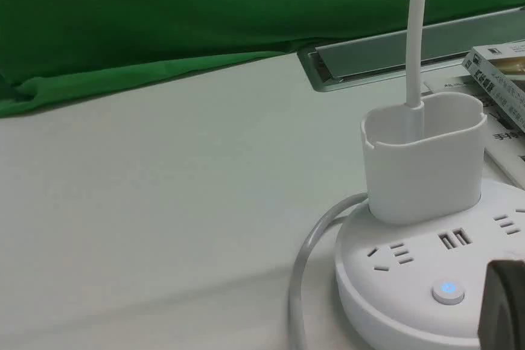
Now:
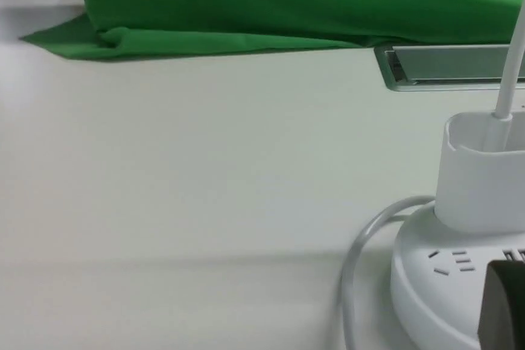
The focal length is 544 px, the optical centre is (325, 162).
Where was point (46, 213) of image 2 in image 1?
out of view
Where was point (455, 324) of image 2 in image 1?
[403, 320]
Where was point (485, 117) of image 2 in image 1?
[399, 109]
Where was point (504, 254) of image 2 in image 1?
[440, 239]
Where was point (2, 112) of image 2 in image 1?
out of view
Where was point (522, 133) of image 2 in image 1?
[436, 117]
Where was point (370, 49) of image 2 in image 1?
[294, 54]
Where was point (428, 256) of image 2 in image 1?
[368, 255]
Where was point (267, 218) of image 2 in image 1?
[210, 247]
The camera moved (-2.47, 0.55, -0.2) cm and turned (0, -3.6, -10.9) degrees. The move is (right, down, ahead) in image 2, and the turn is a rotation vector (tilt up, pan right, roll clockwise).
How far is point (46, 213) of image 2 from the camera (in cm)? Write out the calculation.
Same point in image 1: out of view, so can't triangulate
Depth by eye: about 39.0 cm
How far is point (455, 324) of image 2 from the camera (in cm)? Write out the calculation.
Same point in image 1: (403, 320)
Lens distortion: small
Corrected for the turn = (403, 320) rotated by (0, 3.6, 10.9) degrees = (406, 337)
Disparity in x = 406 - 455 = -49 px
Pixels from centre = 406 - 325 = 81 px
Depth = (focal length * move right - pixels from centre * move ahead) / disparity = (544 * (-2.47) - 81 * (-0.2)) / (-49) = (-1343.68 - (-16.2)) / (-49) = -1327.48 / (-49) = 27.1 cm
